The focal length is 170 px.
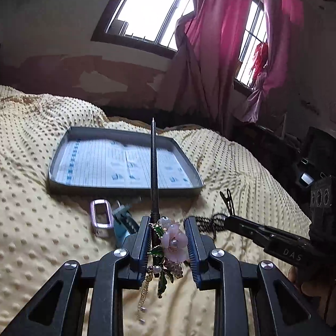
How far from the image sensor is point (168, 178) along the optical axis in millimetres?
425

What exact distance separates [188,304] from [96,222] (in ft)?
0.59

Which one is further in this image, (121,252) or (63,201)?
(63,201)

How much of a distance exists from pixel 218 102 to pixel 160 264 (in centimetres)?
131.0

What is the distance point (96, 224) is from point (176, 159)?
1.138ft

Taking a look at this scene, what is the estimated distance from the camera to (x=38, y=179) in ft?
0.79

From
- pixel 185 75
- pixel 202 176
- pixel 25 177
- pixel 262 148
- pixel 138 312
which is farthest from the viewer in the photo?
pixel 262 148

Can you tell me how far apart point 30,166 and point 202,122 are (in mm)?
1273

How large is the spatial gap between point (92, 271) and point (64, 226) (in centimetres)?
18.4

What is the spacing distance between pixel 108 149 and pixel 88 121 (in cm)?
18.0

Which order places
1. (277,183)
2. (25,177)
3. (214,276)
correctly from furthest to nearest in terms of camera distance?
(277,183), (25,177), (214,276)

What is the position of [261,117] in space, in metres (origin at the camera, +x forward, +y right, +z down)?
(1.393, 0.914, -0.515)

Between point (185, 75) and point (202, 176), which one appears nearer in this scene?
point (202, 176)

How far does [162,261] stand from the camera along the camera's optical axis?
92 mm

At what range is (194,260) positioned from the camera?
75mm

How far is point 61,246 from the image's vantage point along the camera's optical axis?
0.17 m

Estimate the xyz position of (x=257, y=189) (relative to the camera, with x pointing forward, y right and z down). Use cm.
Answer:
(48.6, 29.3, 6.6)

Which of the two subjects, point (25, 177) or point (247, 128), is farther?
point (247, 128)

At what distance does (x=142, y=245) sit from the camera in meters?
0.08

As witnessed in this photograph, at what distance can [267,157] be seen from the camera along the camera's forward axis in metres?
1.29

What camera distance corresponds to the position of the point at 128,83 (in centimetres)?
109.4

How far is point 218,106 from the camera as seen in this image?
3.974ft

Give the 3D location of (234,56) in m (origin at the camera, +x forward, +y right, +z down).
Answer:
(0.988, 0.504, -0.872)
